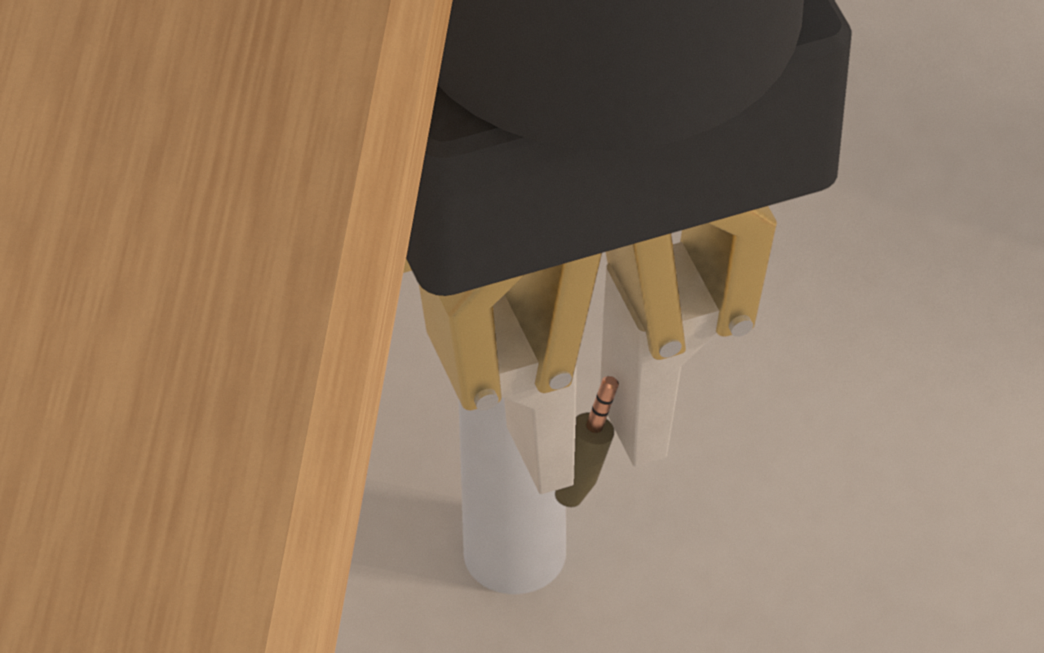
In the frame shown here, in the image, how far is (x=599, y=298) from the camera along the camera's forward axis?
1226mm

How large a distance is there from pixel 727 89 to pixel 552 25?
0.123 feet

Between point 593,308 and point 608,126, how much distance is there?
0.489m

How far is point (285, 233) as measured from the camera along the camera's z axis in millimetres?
635

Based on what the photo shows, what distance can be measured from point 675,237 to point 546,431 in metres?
0.410

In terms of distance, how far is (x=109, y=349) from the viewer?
62.1cm

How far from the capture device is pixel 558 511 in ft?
3.748

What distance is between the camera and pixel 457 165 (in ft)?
2.454

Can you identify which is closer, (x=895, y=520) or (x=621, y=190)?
(x=621, y=190)

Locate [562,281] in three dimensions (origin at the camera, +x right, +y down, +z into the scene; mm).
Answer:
(8, -8, 799)

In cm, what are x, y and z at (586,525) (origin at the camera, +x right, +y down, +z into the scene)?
(1.8, 5.5, 117.5)

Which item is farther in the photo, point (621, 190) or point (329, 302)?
point (621, 190)

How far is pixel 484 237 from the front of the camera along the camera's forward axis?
2.511 ft

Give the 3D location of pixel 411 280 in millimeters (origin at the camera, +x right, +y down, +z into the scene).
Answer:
(-32, -13, 1231)

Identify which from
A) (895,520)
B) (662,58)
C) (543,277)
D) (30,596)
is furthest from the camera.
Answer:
(895,520)

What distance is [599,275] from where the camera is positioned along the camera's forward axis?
1.232 metres

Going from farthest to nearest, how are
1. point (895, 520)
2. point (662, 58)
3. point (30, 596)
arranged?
1. point (895, 520)
2. point (662, 58)
3. point (30, 596)

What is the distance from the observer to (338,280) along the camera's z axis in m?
0.629

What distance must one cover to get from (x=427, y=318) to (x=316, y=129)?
17.8cm

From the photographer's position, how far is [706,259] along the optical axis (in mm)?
827

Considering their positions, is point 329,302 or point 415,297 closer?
point 329,302

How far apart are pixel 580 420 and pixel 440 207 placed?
11.3cm

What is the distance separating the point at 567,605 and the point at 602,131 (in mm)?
434
